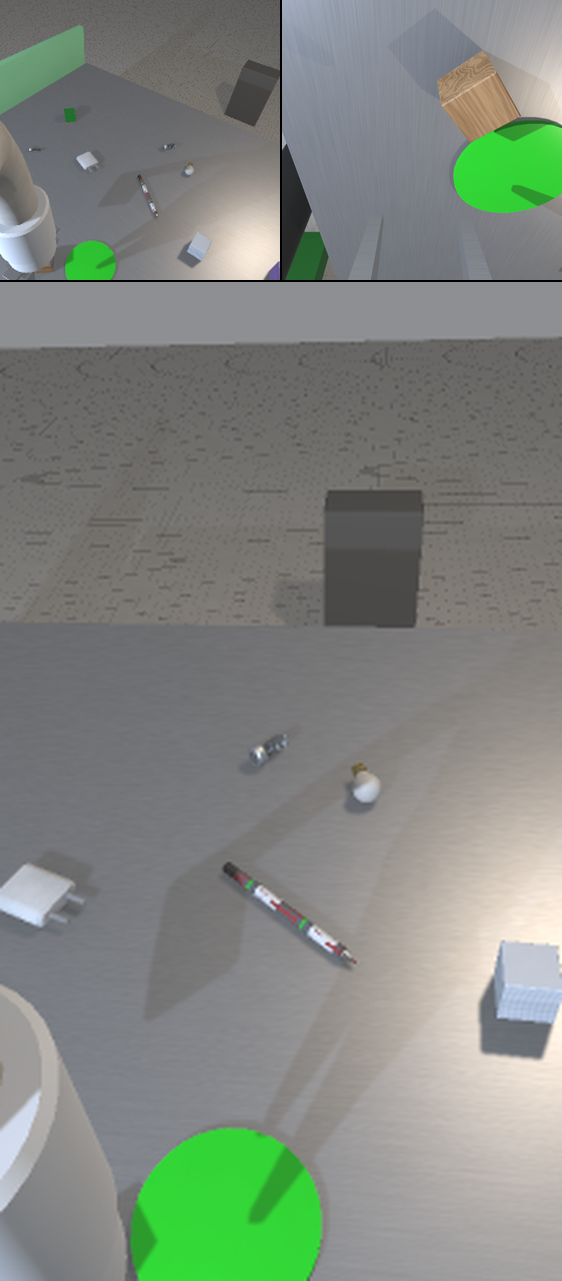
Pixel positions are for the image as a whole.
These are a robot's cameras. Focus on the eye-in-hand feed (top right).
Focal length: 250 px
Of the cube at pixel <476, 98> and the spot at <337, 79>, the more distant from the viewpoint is the spot at <337, 79>.
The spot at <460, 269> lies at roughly 29.2 cm from the camera.
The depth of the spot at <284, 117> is 15.4 cm.
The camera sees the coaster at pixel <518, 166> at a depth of 18.0 cm.
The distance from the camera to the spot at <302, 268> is 116.8 cm.
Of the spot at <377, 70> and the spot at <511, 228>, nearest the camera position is the spot at <377, 70>.
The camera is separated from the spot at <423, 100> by 14.9 cm.
